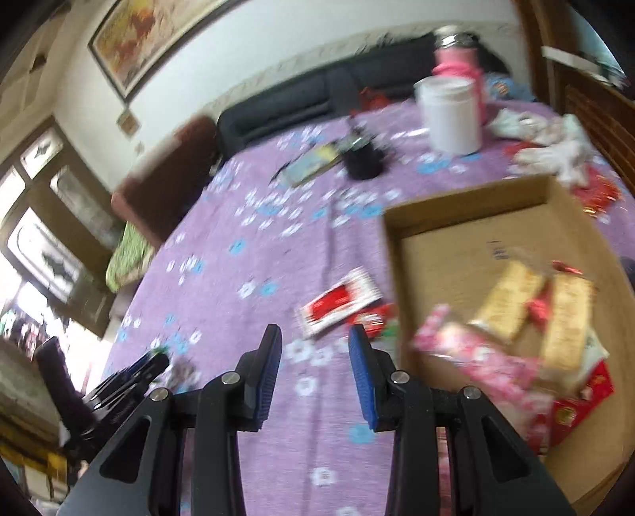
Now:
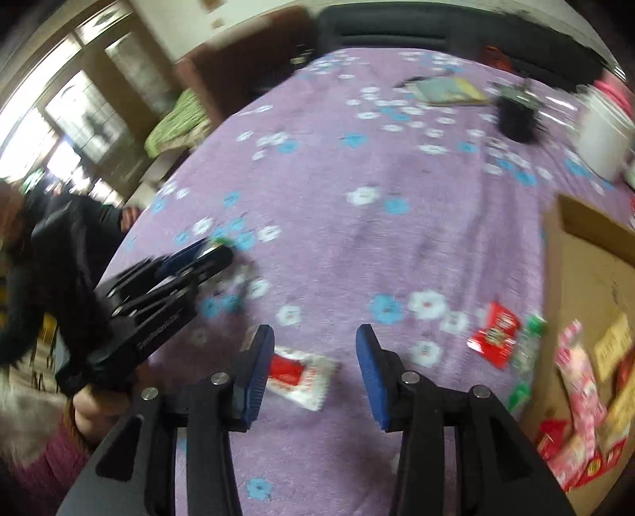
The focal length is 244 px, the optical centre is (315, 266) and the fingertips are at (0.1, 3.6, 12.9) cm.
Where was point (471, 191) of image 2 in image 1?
[320, 250]
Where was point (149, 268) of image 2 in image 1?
[116, 377]
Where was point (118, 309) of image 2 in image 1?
[98, 405]
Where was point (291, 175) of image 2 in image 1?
[203, 290]
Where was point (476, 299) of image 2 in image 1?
[335, 332]
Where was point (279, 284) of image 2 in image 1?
[206, 370]
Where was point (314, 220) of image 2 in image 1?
[220, 318]
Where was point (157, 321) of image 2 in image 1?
[121, 405]
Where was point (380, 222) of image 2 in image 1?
[259, 305]
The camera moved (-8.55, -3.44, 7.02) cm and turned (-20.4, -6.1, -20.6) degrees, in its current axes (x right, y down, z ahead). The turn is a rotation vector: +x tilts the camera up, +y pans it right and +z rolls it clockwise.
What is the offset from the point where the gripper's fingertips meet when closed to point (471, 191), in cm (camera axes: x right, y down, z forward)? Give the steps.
Same point in image 1: (320, 250)
Lens distortion: too large to triangulate
Depth by eye ~ 18.4 cm
Right of the camera ~ 14.4 cm
Down from the camera ~ -7.0 cm
Offset = (right, down, depth) - fingertips = (14.4, -7.0, 18.4) - (0.1, 3.6, 12.9) = (14.3, -10.6, 5.5) cm
If I closed now, would that point be between the fingertips? no
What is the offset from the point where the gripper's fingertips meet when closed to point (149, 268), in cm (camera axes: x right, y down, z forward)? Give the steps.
Same point in image 1: (116, 377)
Lens distortion: too large to triangulate
Depth by eye ~ 18.3 cm
Right of the camera ~ -15.0 cm
Down from the camera ~ 0.1 cm
Offset = (right, down, depth) - fingertips = (-15.0, 0.1, 18.3) - (0.1, 3.6, 12.9) = (-15.1, -3.5, 5.4) cm
If I closed now, would that point be between the fingertips? no
